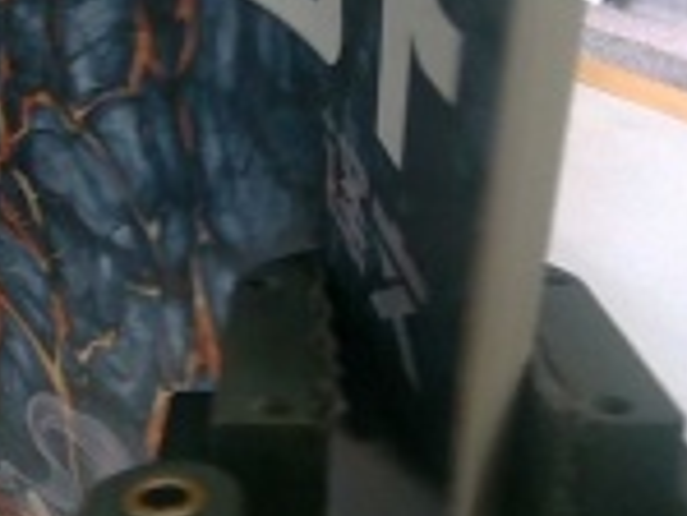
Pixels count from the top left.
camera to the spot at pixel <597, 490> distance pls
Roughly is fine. 3 in
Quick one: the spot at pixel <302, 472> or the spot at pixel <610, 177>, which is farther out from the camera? the spot at pixel <610, 177>
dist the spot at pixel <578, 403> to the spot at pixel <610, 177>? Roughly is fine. 16 in
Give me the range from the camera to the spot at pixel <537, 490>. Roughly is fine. 3 in
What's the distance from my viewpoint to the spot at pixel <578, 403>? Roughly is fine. 3 in
